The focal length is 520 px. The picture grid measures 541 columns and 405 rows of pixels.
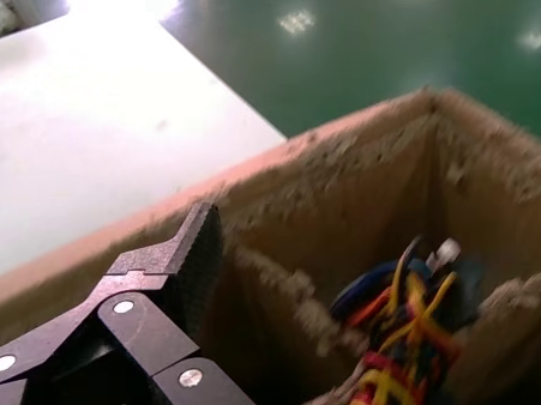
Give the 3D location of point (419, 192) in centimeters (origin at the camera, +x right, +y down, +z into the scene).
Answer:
(7.2, -0.5, 24.7)

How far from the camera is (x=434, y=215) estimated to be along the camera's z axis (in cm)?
25.2

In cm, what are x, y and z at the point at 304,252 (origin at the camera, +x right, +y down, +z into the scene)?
(1.5, 2.2, 23.3)

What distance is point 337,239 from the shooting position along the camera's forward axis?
9.40 inches

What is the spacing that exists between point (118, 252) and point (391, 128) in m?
0.121

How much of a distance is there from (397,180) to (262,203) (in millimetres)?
67

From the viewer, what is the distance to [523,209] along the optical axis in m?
0.204

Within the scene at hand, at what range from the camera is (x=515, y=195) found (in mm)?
206

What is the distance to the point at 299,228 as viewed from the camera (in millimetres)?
225

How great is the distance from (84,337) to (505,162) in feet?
0.556

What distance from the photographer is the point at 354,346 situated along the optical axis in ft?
0.576

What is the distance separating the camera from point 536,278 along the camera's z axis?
177 millimetres

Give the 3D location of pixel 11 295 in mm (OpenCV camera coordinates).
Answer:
(-87, 31, 193)

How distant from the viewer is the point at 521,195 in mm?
203

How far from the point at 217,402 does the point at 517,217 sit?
6.74 inches

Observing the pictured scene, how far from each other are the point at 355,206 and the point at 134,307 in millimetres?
143

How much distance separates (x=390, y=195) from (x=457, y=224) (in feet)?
0.117

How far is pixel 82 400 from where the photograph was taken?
10.1cm
